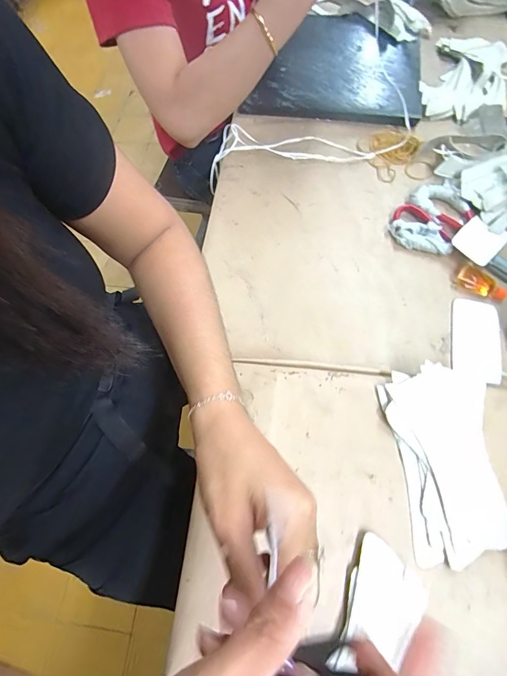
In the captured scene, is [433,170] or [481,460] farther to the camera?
[433,170]

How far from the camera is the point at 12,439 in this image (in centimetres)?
21.3

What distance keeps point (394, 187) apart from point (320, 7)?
54.2 cm

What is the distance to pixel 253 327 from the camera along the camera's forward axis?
0.464 m

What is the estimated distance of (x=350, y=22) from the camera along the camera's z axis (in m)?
0.682

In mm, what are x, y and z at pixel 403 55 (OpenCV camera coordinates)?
(277, -523, 634)

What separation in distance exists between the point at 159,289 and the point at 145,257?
0.033m

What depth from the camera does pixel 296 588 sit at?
15.0 cm

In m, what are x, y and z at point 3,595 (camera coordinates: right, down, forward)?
(-0.308, 0.315, 0.456)

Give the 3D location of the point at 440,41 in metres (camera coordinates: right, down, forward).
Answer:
(0.369, -0.587, 0.677)

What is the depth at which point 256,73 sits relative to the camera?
41.4cm

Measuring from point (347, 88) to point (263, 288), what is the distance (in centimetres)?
41.7

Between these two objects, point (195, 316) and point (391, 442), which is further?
point (391, 442)

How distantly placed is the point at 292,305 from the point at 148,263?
0.221m

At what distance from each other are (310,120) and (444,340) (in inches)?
16.85

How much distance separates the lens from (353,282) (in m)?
0.481

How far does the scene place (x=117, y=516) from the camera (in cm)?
46.5

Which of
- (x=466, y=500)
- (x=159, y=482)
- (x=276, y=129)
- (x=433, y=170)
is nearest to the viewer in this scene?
(x=466, y=500)

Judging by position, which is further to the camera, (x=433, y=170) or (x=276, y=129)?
(x=276, y=129)

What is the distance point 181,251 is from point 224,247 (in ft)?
0.656

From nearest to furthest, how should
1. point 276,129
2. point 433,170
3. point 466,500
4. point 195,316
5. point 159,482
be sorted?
point 195,316
point 466,500
point 159,482
point 433,170
point 276,129

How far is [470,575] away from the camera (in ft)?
1.078

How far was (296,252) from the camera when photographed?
1.649 feet
